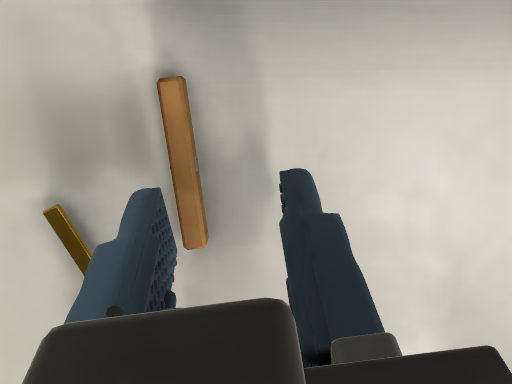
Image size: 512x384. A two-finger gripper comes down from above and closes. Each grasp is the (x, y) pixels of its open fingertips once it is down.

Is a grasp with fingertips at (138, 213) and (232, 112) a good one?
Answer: Yes

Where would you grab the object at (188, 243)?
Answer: [[147, 167], [225, 159]]

